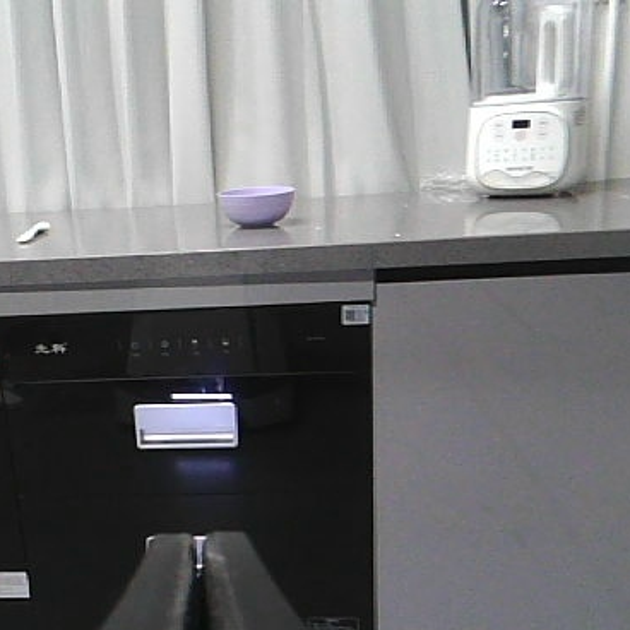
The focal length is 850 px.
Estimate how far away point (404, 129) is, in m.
1.720
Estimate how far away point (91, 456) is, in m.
1.385
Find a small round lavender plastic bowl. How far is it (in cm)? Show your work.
Location: (257, 206)
Opposite edges: (221, 206), (290, 206)
Size in the image = 290 - 221 = 69 px
Actual size ≈ 11.5 cm
Distance from the camera = focal length * actual size / size in the image = 850 * 11.5 / 69 = 141.7 cm
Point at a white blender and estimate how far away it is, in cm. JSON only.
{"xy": [531, 43], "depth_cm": 149.2}
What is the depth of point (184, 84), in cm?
171.1
